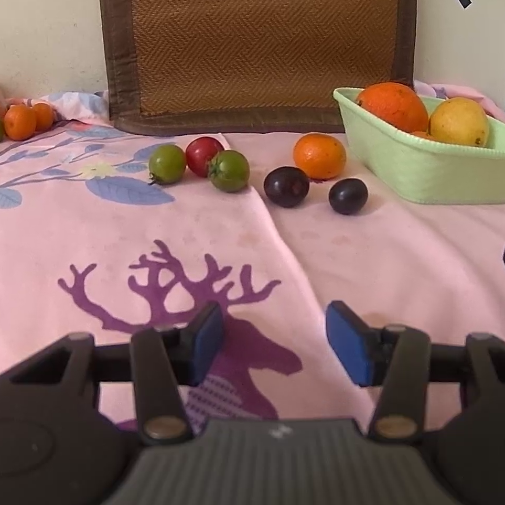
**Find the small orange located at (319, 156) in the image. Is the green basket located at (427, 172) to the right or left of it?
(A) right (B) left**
A

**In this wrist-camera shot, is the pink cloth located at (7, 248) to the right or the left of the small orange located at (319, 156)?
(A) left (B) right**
A

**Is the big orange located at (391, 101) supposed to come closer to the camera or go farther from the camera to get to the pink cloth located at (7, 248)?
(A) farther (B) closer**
B

